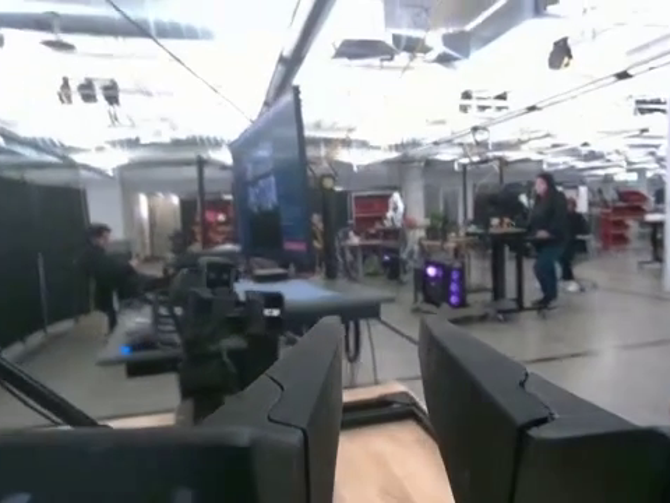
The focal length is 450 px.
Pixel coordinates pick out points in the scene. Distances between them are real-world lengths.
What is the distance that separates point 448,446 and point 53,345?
5.002 meters

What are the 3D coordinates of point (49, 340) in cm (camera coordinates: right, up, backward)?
(-262.5, -81.5, -416.1)

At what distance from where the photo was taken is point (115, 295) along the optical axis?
4597 millimetres

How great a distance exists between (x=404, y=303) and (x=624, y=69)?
11.497 feet

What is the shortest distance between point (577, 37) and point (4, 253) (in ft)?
17.981

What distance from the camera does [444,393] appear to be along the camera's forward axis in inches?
3.38

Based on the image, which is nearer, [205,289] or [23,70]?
[205,289]

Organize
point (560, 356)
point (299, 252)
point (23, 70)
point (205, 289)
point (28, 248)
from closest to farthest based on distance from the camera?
1. point (205, 289)
2. point (299, 252)
3. point (560, 356)
4. point (28, 248)
5. point (23, 70)

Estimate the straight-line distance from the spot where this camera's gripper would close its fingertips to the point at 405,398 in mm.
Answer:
832

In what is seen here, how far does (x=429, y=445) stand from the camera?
0.739 m

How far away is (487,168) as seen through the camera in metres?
5.434

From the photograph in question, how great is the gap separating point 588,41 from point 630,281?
3.077 m

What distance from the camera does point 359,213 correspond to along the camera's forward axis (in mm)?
5374

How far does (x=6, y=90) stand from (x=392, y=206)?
4.044 meters

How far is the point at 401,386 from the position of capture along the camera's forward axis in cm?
95.7

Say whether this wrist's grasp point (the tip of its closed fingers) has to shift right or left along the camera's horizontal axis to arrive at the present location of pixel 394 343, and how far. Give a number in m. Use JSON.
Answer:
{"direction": "right", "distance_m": 0.550}

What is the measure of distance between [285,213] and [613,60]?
198.39 inches

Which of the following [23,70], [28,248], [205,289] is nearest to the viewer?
[205,289]

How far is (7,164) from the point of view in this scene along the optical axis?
4383 millimetres

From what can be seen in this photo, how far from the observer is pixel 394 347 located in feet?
13.730

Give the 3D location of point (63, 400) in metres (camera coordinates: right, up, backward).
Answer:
(-0.421, -0.231, -0.701)

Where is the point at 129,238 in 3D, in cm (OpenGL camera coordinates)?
(-211.0, 13.5, -465.9)

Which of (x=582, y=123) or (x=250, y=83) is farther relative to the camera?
(x=582, y=123)

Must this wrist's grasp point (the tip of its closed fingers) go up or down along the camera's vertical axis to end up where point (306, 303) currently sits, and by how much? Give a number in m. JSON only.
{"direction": "down", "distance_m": 0.124}

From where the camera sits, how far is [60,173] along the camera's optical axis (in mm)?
4518

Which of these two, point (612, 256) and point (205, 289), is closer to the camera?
point (205, 289)

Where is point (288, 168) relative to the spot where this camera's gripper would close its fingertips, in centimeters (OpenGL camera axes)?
(-13.1, 23.1, -105.6)
